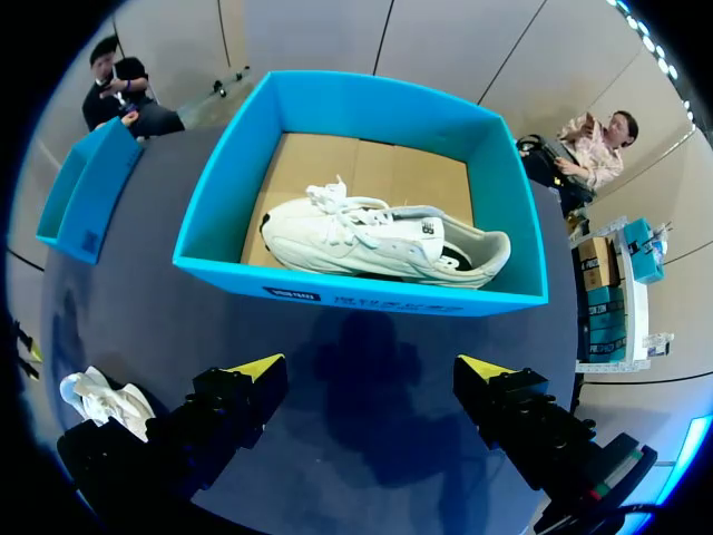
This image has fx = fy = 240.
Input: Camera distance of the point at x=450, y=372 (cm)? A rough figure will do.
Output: 31 cm
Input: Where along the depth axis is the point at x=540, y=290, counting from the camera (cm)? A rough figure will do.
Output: 21 cm
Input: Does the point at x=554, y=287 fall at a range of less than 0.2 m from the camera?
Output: nope
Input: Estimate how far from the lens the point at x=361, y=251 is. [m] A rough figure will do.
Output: 0.23 m
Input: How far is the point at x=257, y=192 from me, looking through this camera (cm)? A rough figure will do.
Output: 32 cm
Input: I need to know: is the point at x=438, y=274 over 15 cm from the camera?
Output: yep
